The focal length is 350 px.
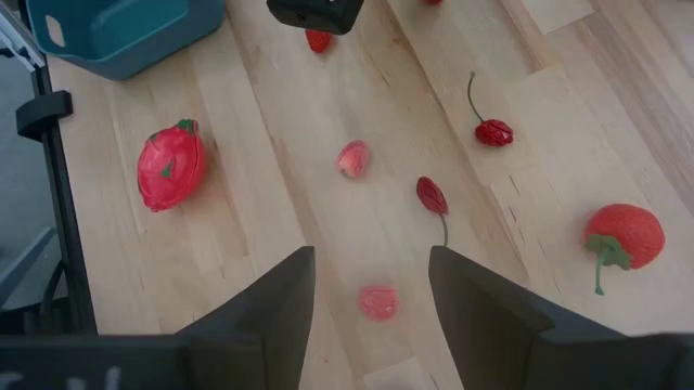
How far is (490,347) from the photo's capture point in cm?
7.2

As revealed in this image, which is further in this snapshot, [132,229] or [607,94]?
[132,229]

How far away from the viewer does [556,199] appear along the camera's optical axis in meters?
0.246

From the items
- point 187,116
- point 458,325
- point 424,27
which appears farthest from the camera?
point 187,116

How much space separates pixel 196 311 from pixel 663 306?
32.7cm

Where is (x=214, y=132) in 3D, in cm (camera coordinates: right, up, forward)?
(-11.5, 5.8, 30.8)

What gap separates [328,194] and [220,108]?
0.128 meters

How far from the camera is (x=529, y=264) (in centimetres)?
24.1

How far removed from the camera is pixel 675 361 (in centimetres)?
3.7

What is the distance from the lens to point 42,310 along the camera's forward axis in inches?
10.83

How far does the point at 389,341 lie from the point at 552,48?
9.94 inches

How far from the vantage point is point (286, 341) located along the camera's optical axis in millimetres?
70

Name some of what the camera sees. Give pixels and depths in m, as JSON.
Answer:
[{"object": "green stalk", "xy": [613, 255], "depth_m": 0.209}]

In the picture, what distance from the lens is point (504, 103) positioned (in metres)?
0.266

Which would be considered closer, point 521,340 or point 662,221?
point 521,340

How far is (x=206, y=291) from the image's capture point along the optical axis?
11.07 inches

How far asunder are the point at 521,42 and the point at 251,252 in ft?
0.884

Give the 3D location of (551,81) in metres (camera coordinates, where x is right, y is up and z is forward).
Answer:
(0.156, 0.088, 0.262)
